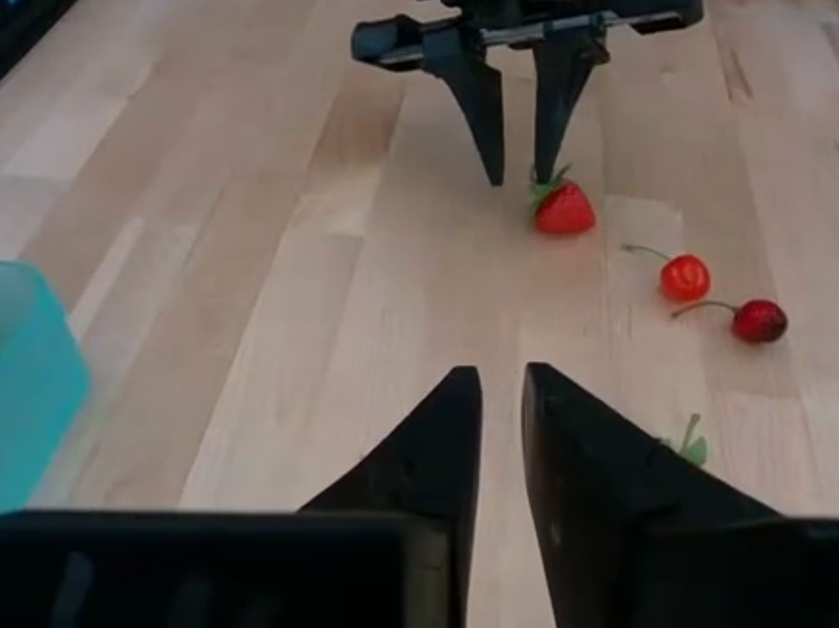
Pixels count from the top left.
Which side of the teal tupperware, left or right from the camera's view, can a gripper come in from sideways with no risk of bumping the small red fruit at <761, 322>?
left

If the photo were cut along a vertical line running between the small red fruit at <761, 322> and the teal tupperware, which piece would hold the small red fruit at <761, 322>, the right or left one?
right

